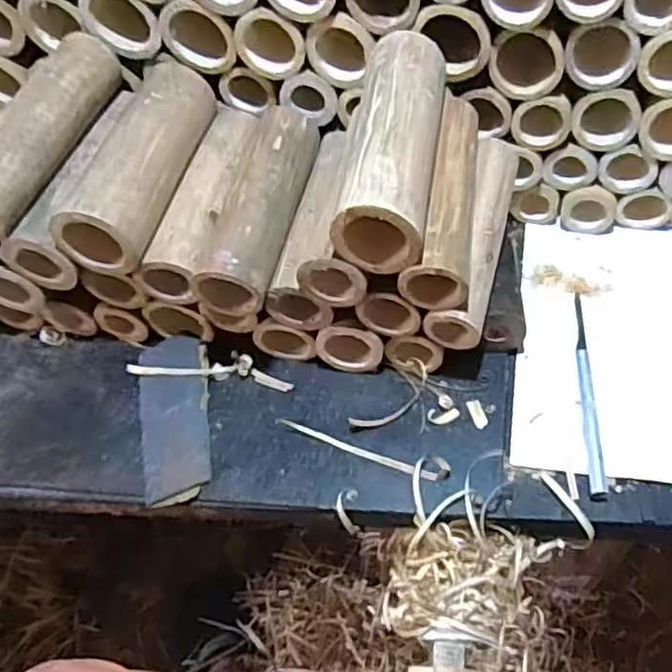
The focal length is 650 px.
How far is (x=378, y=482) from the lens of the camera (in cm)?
46.8

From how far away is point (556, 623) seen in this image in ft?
2.60

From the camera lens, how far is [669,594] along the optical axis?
89.4 centimetres

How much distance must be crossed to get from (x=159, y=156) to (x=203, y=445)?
0.22 meters

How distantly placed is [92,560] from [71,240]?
0.70 metres

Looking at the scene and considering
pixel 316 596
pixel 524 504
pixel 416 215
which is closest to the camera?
pixel 416 215

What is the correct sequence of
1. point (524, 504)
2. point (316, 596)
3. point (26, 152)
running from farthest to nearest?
point (316, 596) → point (26, 152) → point (524, 504)

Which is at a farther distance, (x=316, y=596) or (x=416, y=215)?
(x=316, y=596)

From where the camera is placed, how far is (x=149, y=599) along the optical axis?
1042mm

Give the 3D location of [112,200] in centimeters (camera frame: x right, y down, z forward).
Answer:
(-14.3, -8.8, 47.6)

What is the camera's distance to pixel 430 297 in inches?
17.64

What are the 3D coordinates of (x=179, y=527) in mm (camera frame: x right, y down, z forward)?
(-236, 306, 1064)

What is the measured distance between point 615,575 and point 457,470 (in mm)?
582

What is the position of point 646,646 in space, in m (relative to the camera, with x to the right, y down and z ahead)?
(0.460, 0.463, 0.865)

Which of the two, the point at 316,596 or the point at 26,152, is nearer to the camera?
the point at 26,152

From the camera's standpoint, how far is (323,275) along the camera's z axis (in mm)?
462

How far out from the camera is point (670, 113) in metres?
0.50

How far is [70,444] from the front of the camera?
52.9cm

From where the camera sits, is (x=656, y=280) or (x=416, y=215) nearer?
(x=416, y=215)

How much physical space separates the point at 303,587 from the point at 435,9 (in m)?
0.75

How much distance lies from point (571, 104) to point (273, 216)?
10.36 inches

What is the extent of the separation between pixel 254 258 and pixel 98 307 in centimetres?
15.9

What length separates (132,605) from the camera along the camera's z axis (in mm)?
1037
